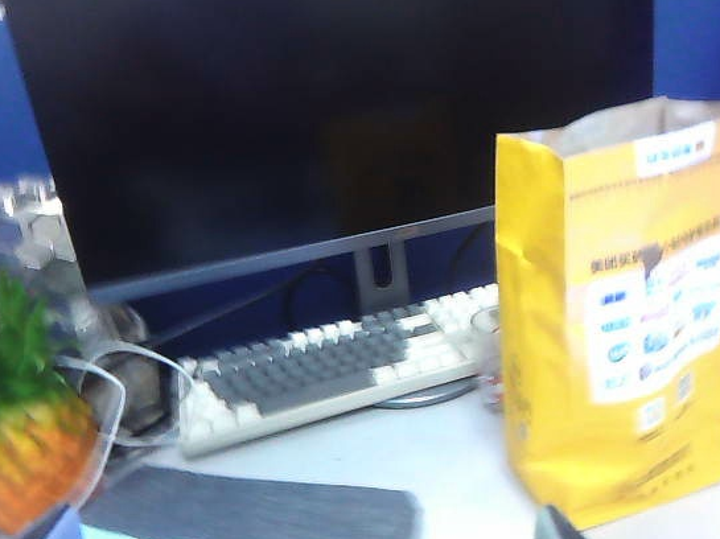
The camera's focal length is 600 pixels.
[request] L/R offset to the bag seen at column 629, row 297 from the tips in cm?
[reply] 17.0 to the right
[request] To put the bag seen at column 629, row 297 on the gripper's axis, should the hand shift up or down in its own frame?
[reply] down
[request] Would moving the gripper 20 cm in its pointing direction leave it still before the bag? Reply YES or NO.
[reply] YES
